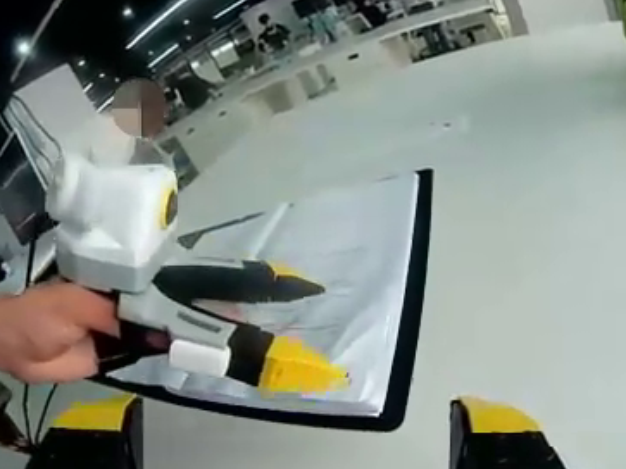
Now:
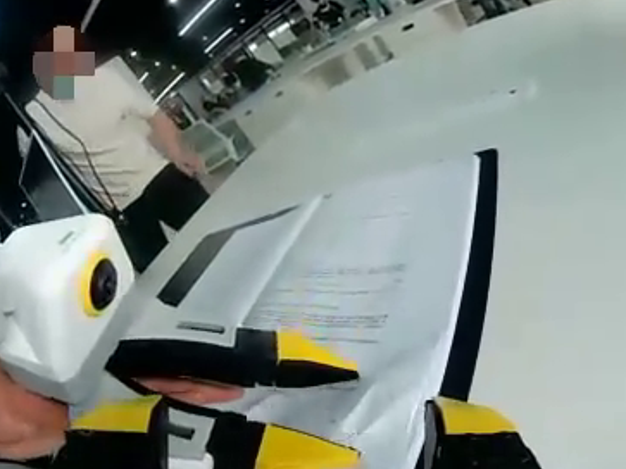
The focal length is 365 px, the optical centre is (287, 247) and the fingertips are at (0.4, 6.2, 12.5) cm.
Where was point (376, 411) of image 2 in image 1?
[355, 335]
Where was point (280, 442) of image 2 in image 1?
[283, 346]
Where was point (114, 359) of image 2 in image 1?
[158, 277]
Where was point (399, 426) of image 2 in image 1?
[373, 344]
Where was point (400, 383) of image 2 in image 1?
[369, 319]
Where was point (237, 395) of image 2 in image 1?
[243, 312]
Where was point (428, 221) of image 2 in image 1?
[376, 221]
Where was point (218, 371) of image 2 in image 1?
[230, 289]
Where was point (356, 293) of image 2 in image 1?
[323, 269]
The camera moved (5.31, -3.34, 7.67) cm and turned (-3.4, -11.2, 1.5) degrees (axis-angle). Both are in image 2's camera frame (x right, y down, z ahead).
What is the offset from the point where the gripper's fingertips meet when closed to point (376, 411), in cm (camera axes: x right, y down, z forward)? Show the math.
Match in image 1: (355, 335)
Lens distortion: too large to triangulate
Estimated depth ≈ 16.3 cm
Right of the camera ≈ 4.4 cm
Down from the camera ≈ 8.0 cm
From the fingertips = (right, down, depth) - fingertips = (4.4, 8.0, 16.3) - (0.4, 6.2, 12.5) = (4.0, 1.8, 3.8) cm
Between the fingers? no
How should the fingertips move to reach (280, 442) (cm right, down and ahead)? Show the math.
Match in image 1: (283, 346)
Lens distortion: too large to triangulate
Estimated depth ≈ 14.6 cm
Right of the camera ≈ -0.3 cm
Down from the camera ≈ 8.7 cm
From the fingertips = (right, down, depth) - fingertips = (-0.3, 8.7, 14.6) - (0.4, 6.2, 12.5) = (-0.7, 2.5, 2.1) cm
Between the fingers? no
